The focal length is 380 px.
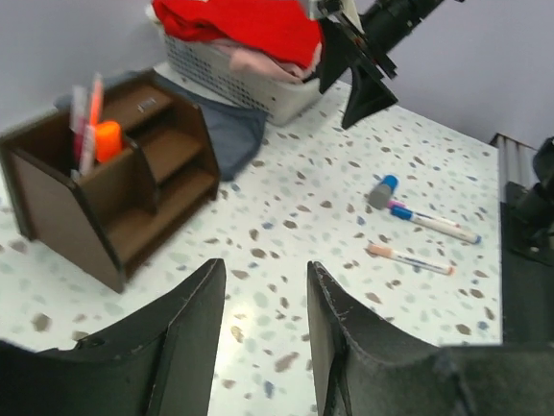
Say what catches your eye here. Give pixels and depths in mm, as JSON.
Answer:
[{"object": "white basket", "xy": [251, 90], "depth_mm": 652}]

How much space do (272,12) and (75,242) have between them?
55.1cm

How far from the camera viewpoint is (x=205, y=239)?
0.478 m

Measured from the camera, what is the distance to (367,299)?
46.7 cm

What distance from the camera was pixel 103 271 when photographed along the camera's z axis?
15.30 inches

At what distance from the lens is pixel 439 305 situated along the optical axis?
48.5cm

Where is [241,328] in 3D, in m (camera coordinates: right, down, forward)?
(-0.038, 0.130, 0.407)

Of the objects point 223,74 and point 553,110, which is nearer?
point 223,74

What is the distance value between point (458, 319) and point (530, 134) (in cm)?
59.1

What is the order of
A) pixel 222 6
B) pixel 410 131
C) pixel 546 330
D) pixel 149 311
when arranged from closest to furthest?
1. pixel 149 311
2. pixel 546 330
3. pixel 222 6
4. pixel 410 131

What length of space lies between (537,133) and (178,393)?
0.990 meters

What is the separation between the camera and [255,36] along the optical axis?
1.933ft

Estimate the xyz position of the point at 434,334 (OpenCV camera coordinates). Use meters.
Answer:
(0.192, 0.155, 0.451)

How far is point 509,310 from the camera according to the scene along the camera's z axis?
499 mm

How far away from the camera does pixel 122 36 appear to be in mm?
678

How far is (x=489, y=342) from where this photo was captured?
460 millimetres

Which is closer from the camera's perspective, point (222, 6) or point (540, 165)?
point (540, 165)

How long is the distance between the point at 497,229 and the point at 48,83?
0.768 meters
